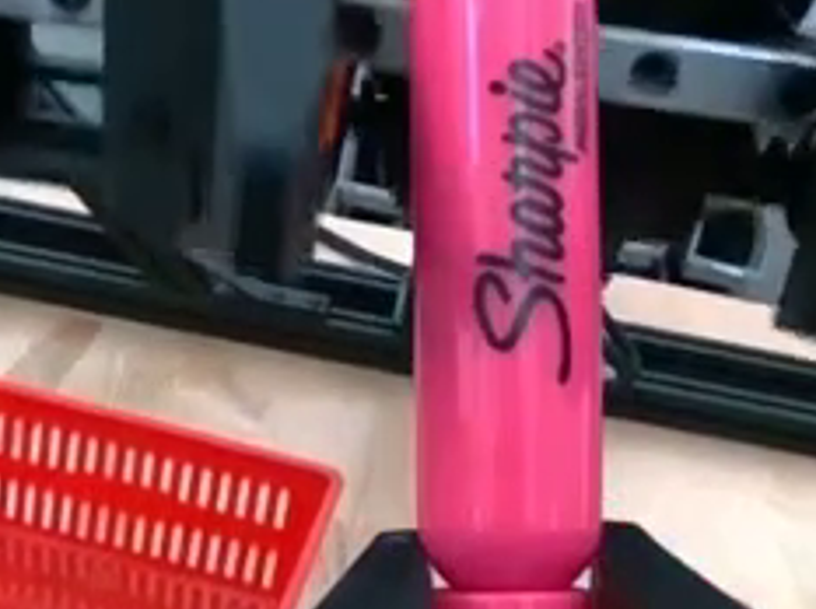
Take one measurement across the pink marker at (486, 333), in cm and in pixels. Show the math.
Real size: about 1.6 cm
Edge pixels: (419, 334), (601, 332)
Size in pixels = sqrt((601 - 419)^2 + (334 - 332)^2) = 182 px
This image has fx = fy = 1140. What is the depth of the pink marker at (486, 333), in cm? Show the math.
Depth = focal length * real size / size in pixels = 1140 * 1.6 / 182 = 10.0 cm
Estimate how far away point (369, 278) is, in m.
0.615
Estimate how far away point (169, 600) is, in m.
0.400
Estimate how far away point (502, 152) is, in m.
0.101
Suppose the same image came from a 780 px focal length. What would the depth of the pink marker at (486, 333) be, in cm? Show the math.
Depth = focal length * real size / size in pixels = 780 * 1.6 / 182 = 6.9 cm
